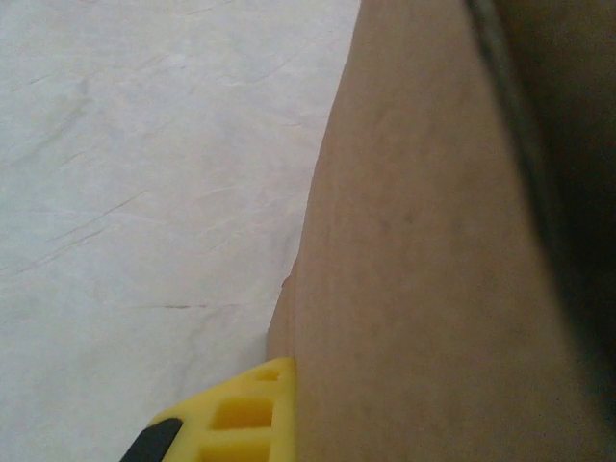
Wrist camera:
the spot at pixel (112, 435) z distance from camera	14.2 centimetres.
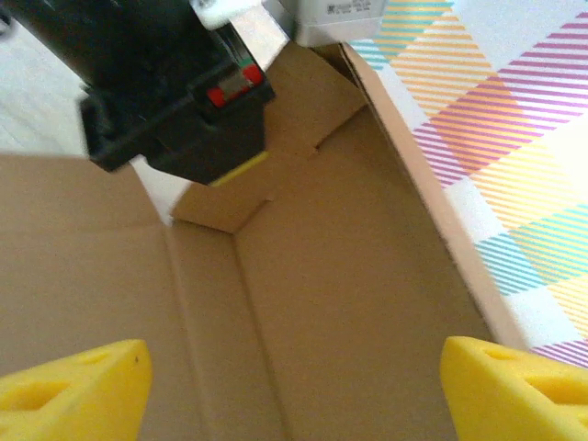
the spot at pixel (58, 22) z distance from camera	10.7 centimetres.
